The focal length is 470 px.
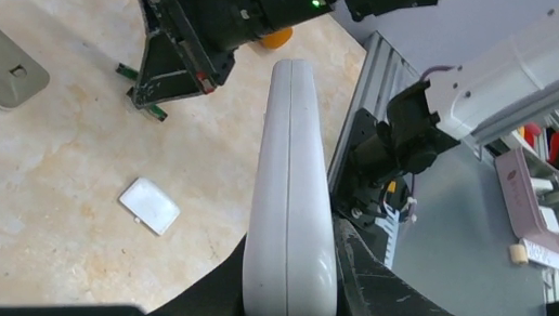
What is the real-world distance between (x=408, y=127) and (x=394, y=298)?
46.4 cm

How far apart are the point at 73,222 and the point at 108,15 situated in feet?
0.750

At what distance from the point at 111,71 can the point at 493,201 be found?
704 mm

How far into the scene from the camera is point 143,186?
0.433m

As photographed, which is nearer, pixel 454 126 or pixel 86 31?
pixel 86 31

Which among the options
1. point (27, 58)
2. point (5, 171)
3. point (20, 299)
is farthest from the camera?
point (27, 58)

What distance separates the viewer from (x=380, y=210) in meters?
0.616

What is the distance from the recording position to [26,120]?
1.299ft

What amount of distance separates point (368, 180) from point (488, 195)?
0.359m

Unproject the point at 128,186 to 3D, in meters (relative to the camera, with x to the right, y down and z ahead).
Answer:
(-0.135, 0.026, 0.427)

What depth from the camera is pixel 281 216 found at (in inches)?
3.72

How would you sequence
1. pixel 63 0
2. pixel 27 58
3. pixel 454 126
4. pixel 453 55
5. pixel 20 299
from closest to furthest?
pixel 20 299
pixel 27 58
pixel 63 0
pixel 454 126
pixel 453 55

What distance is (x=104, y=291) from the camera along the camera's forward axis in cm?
37.4

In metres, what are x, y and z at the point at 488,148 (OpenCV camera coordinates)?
(0.426, -0.019, 0.932)

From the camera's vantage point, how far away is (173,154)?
47.1 centimetres

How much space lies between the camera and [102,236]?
1.289 ft

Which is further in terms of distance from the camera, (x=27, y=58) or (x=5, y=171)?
(x=27, y=58)

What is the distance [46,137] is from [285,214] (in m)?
0.364

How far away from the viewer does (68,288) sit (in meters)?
0.360

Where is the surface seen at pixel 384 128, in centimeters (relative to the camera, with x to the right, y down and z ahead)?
(13.5, -3.8, 59.6)

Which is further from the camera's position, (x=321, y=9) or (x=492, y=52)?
(x=492, y=52)

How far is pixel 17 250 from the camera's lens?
350mm

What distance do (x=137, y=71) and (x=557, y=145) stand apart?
983 mm
